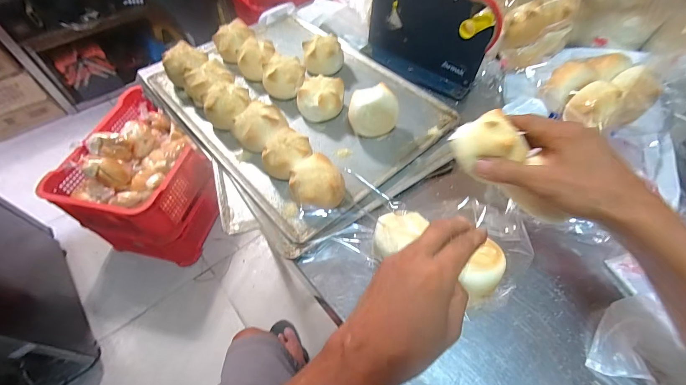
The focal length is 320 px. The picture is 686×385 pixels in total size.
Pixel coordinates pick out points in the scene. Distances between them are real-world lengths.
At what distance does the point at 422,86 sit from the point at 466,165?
281 mm

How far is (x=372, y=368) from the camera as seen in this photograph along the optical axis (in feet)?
0.732

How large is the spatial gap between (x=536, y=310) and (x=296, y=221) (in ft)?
0.951

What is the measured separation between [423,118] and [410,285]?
0.340 meters

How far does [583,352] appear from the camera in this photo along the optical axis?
0.324 meters

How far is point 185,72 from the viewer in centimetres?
50.3

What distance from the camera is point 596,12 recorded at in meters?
0.527

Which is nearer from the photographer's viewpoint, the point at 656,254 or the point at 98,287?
the point at 656,254

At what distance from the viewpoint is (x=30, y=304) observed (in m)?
1.033

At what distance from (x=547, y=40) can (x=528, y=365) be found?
1.646 ft

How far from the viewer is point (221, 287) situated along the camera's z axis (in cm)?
110.3

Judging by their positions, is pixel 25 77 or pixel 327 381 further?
pixel 25 77

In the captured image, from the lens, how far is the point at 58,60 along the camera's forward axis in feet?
4.518

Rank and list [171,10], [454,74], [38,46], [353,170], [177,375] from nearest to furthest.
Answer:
[353,170] → [454,74] → [177,375] → [171,10] → [38,46]

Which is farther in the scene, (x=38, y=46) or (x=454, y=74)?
(x=38, y=46)

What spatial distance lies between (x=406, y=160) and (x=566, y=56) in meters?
0.372

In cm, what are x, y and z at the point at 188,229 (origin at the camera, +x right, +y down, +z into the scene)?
(-51.2, 12.2, 105.1)

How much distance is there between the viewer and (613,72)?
0.451 metres

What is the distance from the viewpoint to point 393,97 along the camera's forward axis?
1.444ft

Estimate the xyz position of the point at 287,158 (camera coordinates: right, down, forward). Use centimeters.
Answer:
(-7.1, -4.3, 40.9)

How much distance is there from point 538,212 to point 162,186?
3.108 feet

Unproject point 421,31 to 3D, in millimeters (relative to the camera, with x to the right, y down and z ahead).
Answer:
(132, -274, 541)

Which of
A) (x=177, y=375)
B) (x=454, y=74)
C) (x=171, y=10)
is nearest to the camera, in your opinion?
(x=454, y=74)
